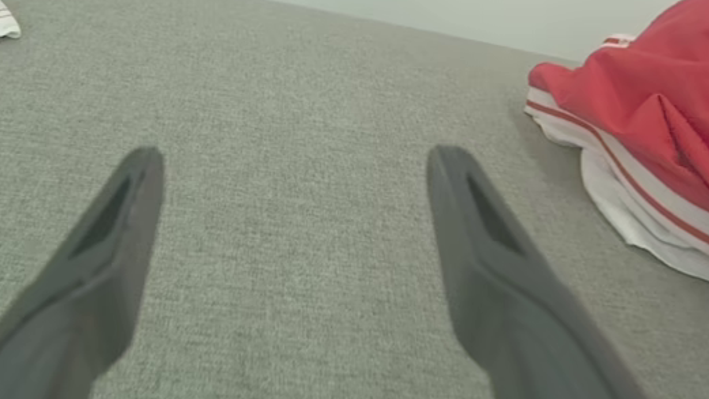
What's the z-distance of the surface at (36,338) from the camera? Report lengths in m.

0.071 metres

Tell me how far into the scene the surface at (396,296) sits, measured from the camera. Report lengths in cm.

25.3 centimetres

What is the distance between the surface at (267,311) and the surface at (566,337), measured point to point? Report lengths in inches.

6.6 inches

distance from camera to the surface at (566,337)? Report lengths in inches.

3.0 inches

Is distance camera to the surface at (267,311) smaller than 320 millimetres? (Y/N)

Y

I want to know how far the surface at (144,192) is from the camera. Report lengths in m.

0.097 metres

